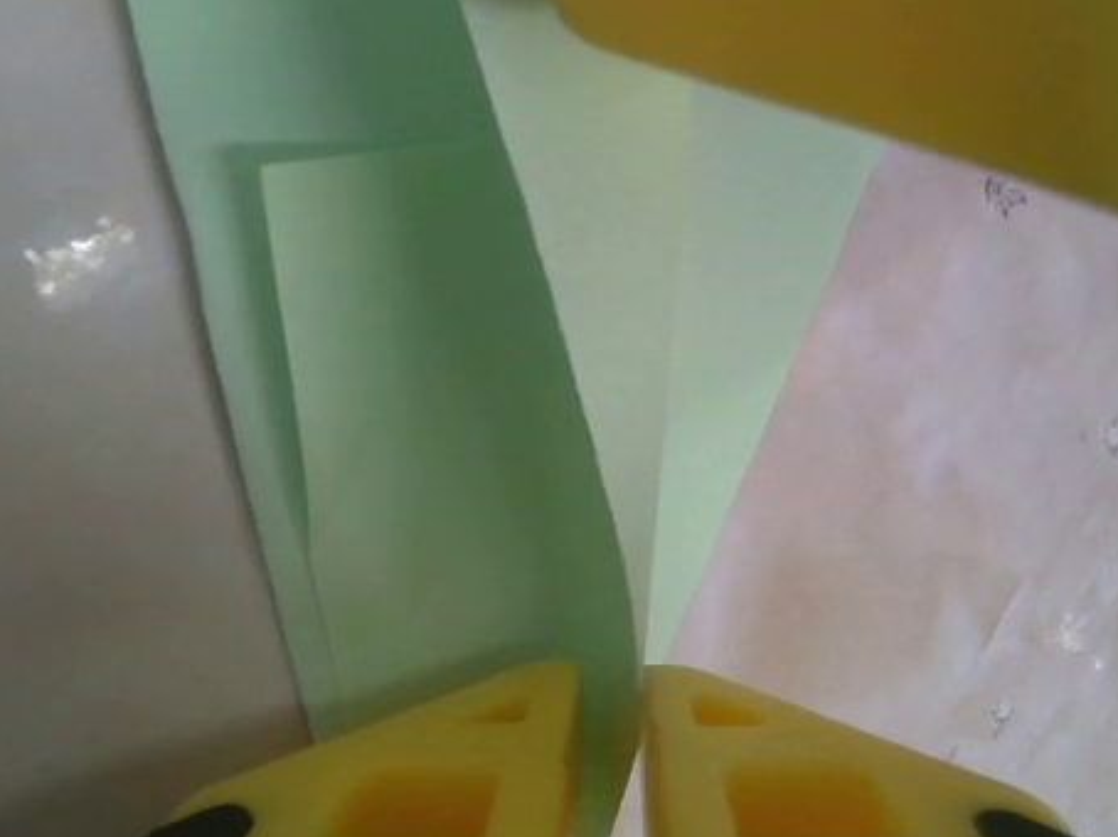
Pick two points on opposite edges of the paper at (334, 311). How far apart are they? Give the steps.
Physical size ≈ 3.1 cm
Opposite edges: (211, 345), (540, 257)
Size in pixels = sqrt((540 - 211)^2 + (345 - 257)^2) = 341 px
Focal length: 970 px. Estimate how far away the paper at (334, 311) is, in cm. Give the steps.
Distance from the camera = focal length * physical size / size in pixels = 970 * 3.1 / 341 = 8.8 cm
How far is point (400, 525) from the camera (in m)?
0.086
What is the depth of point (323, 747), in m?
0.073
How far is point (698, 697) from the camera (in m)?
0.082
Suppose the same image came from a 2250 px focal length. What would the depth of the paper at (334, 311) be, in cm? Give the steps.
Distance from the camera = focal length * physical size / size in pixels = 2250 * 3.1 / 341 = 20.5 cm
